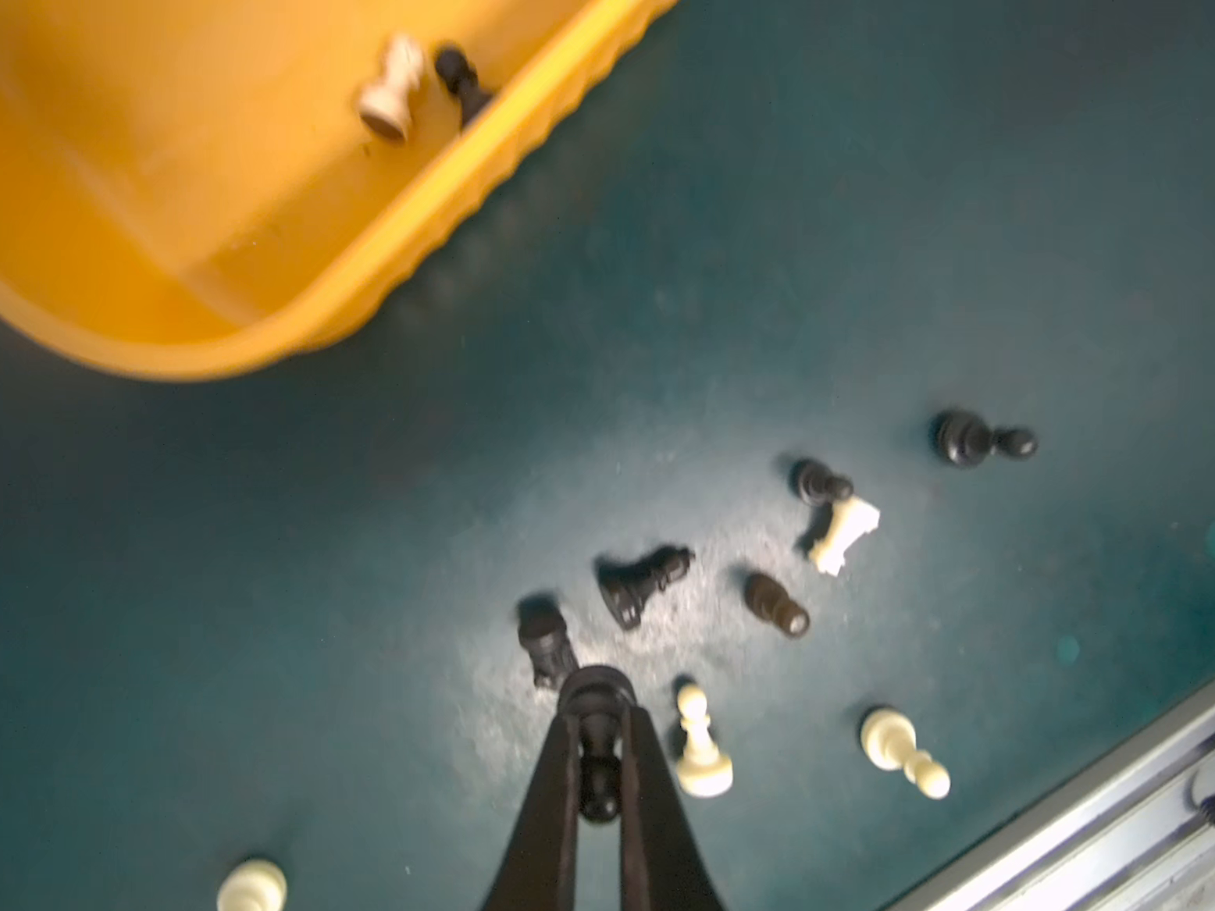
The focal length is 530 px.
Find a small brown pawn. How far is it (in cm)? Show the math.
Position in the image: (767, 596)
Opposite edges: (746, 586), (809, 625)
Apparent size = √((809 − 746)² + (625 − 586)²) = 74 px
Actual size ≈ 2.7 cm
Distance = focal length × actual size ÷ apparent size = 530 × 2.7 ÷ 74 = 19.3 cm
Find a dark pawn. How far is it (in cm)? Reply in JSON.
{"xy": [970, 440], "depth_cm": 20.1}
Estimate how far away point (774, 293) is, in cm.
19.8
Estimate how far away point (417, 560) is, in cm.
19.0
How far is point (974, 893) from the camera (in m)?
0.227
